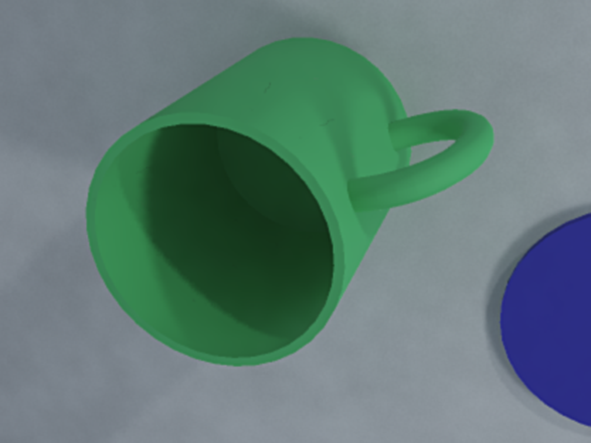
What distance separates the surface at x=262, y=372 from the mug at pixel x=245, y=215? As the crow flies, the surface at x=262, y=372 to the mug at pixel x=245, y=215 is 83 millimeters.
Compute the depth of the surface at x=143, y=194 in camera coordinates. Seen from the camera, the surface at x=143, y=194 lies at a depth of 276 millimeters.
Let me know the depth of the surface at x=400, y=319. The surface at x=400, y=319 sits 342 millimeters from the camera.
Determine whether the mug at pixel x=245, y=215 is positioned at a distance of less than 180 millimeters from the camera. No.
